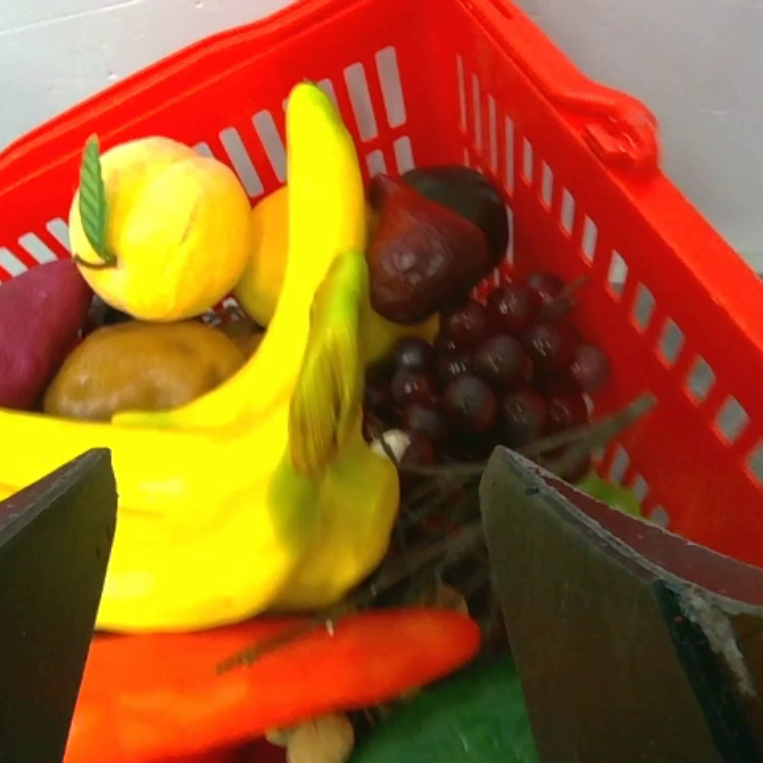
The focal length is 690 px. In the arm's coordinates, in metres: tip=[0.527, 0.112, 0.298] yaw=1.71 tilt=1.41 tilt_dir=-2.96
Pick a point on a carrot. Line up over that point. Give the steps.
Carrot: at (166, 708)
Where the gripper would land: (368, 550)
Gap right in the image ≈ -0.063 m
Gap up in the image ≈ -0.043 m
Image right, in the arm's axes = (cos(yaw), sin(yaw)) = (cos(1.71), sin(1.71)) = (-0.139, 0.990)
Image up, in the arm's axes = (-sin(yaw), cos(yaw)) = (-0.990, -0.139)
Move = gap right * image right + gap up * image up = -0.063 * (-0.139, 0.990) + (-0.043) * (-0.990, -0.139) = (0.051, -0.056) m
Goal = tip + move = (0.527, 0.112) + (0.051, -0.056) = (0.578, 0.056) m
Distance to move = sqrt(0.051^2 + (-0.056)^2) = 0.076 m
Lined up already (within 0.02 m)? 0.076 >= 0.02, so no
